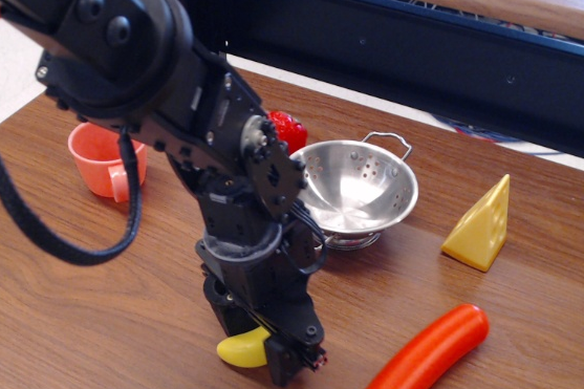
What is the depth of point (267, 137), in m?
0.268
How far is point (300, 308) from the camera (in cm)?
33.8
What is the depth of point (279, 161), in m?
0.283
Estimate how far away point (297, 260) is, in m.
0.341
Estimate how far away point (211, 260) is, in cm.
36.9
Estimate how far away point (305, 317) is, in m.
0.334
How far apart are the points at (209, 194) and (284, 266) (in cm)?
6.8
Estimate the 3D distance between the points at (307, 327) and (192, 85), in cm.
15.2
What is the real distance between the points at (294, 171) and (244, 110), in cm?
5.8
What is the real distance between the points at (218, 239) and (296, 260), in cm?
4.9
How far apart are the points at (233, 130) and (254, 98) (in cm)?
2.1
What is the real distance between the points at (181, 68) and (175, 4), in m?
0.022
